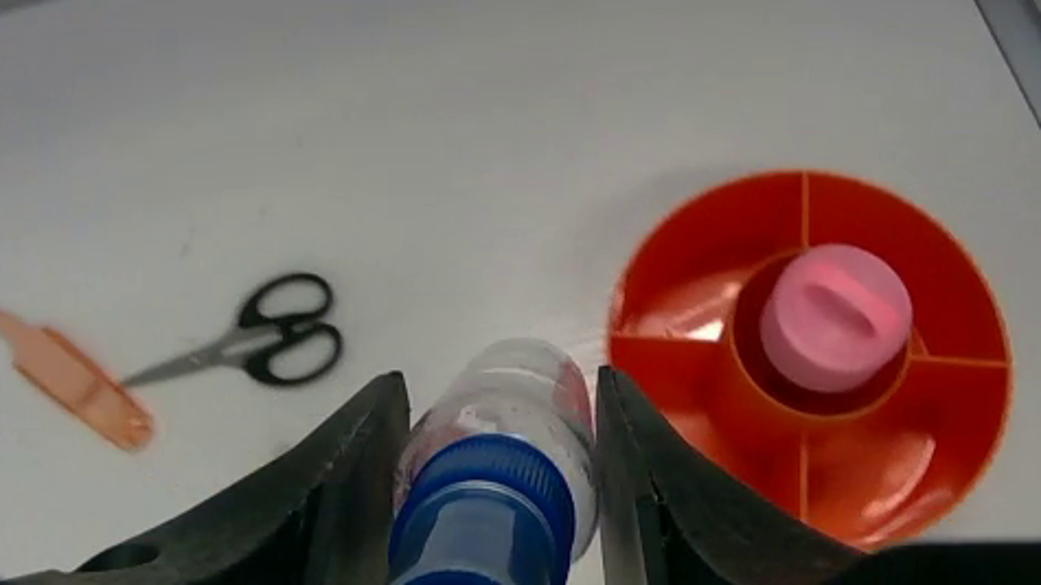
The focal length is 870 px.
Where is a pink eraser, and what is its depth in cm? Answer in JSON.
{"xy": [838, 318], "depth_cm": 26.2}
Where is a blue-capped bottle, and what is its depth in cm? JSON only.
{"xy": [496, 476], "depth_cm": 11.4}
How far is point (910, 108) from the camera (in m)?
0.449
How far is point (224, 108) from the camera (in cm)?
48.6
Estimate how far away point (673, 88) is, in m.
0.465
